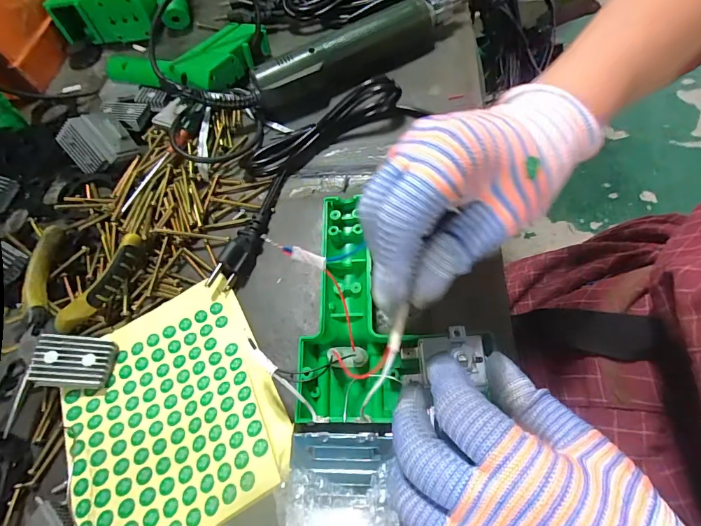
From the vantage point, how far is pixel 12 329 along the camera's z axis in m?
0.315

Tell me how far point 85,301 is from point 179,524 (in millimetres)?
168

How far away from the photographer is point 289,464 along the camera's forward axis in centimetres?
21.3

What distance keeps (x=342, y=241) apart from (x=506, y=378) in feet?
0.452

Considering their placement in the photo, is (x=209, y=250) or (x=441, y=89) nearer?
(x=209, y=250)

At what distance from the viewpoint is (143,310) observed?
30.0 cm

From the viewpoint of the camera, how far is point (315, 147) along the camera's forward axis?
35.7 centimetres

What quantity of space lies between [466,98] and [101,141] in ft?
1.103

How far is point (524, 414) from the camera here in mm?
191

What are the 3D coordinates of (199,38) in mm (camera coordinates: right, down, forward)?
(-186, -275, 484)

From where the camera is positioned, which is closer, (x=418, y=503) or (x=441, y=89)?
(x=418, y=503)

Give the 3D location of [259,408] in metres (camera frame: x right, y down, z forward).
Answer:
(-0.055, 0.087, 0.236)

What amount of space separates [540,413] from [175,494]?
0.203 meters

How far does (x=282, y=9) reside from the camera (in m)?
0.442

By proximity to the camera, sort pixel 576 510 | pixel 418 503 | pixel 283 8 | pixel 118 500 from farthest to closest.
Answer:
pixel 283 8
pixel 118 500
pixel 418 503
pixel 576 510

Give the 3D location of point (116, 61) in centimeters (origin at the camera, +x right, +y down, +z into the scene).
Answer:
(-24.9, -21.4, 41.9)

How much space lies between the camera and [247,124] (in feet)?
1.295

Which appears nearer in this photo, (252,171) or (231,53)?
(252,171)

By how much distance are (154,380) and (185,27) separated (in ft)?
1.402

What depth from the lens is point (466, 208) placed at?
0.595 ft

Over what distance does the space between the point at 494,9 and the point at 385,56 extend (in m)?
0.184

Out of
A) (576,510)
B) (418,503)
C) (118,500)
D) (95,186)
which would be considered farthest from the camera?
(95,186)

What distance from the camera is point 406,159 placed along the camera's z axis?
0.177m
